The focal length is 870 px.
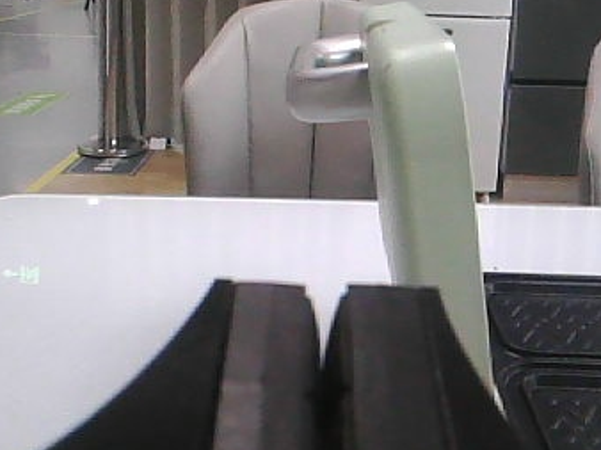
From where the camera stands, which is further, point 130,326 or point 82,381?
point 130,326

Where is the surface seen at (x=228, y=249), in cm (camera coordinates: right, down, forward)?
(-6.5, 2.2, 79.8)

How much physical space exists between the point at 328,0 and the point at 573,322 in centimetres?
120.1

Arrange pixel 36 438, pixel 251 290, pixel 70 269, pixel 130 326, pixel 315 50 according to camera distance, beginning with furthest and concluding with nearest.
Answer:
pixel 70 269, pixel 130 326, pixel 36 438, pixel 315 50, pixel 251 290

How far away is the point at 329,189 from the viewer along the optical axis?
5.363 ft

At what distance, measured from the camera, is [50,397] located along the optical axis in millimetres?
553

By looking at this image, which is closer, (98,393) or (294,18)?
(98,393)

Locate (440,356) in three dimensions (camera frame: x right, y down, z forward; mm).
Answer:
(16, 15, 98)

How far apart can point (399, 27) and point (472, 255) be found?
0.316 ft

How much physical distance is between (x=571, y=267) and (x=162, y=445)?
2.439 ft

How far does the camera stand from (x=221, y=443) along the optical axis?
0.084 metres

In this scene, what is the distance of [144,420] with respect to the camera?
85 millimetres

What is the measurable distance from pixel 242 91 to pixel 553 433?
1.226m

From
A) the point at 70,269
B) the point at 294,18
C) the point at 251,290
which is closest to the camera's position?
the point at 251,290

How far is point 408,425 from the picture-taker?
8.6 cm

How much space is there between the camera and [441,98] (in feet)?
1.009

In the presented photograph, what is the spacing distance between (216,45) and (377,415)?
1530 millimetres

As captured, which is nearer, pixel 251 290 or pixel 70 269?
pixel 251 290

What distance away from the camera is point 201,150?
152.3cm

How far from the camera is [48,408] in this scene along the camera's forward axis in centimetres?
54.2

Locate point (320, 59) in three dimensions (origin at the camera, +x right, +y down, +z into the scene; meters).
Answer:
(0.009, -0.072, 0.375)

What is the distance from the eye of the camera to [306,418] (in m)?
0.090

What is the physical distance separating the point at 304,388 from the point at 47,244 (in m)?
0.744
